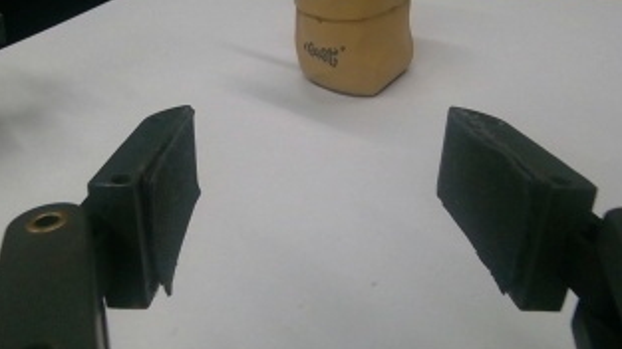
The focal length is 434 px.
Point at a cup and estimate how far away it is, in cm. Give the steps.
Position in the image: (354, 22)
Edges: (296, 28), (407, 24)
Size in pixels = √((407 - 296)² + (28 - 24)²) = 111 px
True size ≈ 7.5 cm
Depth = focal length · true size / size in pixels = 434 · 7.5 / 111 = 29.3 cm
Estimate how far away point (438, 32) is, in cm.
35.8
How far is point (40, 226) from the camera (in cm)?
6.7
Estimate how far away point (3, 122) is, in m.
0.379
